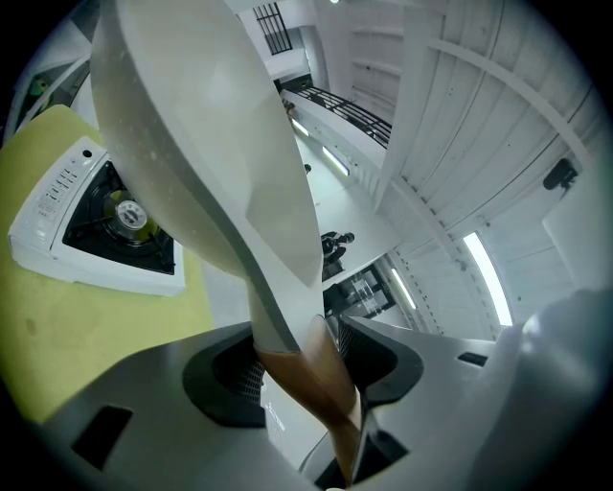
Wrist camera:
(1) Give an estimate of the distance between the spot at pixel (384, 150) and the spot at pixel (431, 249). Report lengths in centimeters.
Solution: 201.6
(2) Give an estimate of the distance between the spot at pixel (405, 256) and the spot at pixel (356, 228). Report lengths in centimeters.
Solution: 143.8
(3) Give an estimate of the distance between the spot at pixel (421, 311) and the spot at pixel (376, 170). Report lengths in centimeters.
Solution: 367.6
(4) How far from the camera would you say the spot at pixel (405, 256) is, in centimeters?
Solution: 316.8
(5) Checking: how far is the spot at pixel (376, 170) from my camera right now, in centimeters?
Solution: 227.1
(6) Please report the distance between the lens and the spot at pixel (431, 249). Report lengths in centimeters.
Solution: 217.5
